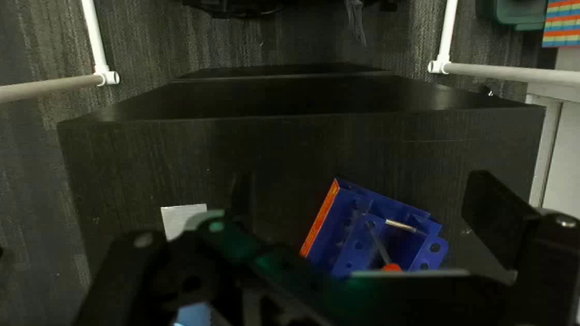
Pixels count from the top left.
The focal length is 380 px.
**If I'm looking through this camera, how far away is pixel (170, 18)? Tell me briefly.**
Pixel (170, 18) sits about 1453 mm away.

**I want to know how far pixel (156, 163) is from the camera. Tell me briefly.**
It's about 426 mm away.

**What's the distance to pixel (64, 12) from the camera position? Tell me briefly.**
Depth: 1425 mm.

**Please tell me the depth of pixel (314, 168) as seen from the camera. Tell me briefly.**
It's about 430 mm away.

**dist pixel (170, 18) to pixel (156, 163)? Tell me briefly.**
Just about 1199 mm.

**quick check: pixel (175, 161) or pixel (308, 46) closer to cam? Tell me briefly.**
Pixel (175, 161), I think.

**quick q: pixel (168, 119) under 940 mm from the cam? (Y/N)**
Y.

